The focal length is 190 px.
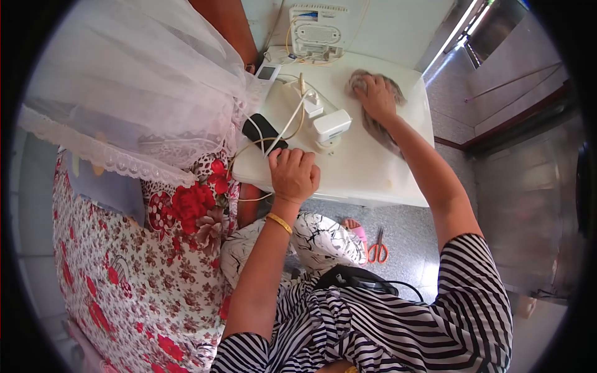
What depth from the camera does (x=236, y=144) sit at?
1.223ft

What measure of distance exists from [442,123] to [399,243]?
78.2cm

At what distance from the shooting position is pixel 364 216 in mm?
844

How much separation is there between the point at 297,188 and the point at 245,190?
11.55 inches

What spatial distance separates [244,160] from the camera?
1.255 feet

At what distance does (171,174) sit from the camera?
9.93 inches

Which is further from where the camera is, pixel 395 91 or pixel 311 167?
pixel 395 91

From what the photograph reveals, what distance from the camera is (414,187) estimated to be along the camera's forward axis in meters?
0.360

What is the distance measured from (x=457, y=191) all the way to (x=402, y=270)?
0.758 metres

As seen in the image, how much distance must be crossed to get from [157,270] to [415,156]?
0.650 m

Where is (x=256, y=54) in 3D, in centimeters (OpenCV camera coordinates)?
(-12.5, -39.0, 43.5)

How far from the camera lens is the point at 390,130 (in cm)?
33.8

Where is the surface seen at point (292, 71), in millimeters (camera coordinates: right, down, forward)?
(-18, -290, 400)

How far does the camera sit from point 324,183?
1.224ft

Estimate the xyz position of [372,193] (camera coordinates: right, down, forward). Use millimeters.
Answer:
(144, 7, 363)

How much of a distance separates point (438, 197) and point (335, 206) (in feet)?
1.999

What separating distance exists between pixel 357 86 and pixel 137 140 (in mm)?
567

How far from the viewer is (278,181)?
348 mm

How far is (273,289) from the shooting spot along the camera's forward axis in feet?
0.907

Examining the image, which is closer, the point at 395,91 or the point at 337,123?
the point at 337,123
